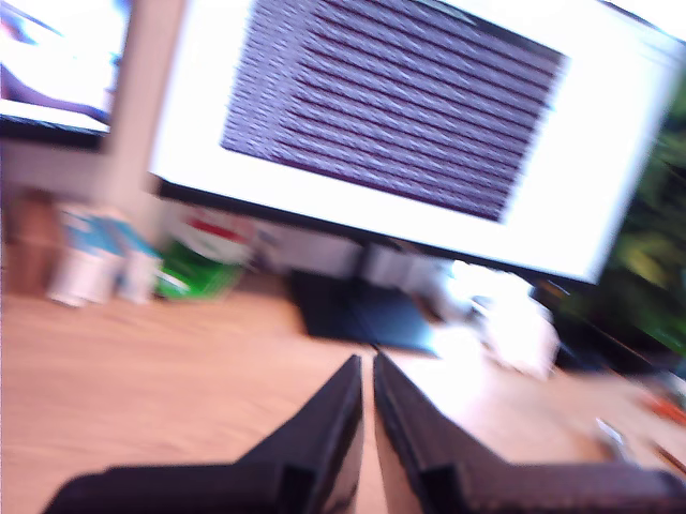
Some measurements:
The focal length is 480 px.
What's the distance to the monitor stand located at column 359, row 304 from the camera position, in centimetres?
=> 59.5 cm
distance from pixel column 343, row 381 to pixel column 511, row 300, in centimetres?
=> 60.4 cm
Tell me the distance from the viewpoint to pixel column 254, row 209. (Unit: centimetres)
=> 49.8 cm
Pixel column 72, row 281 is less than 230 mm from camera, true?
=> no
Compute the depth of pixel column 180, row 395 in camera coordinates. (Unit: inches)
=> 14.0 in
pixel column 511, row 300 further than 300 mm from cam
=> yes
